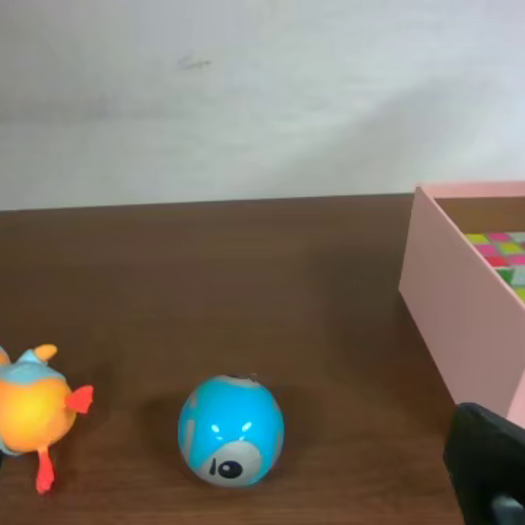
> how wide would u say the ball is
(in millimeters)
57 mm
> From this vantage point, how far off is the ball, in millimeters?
241 mm
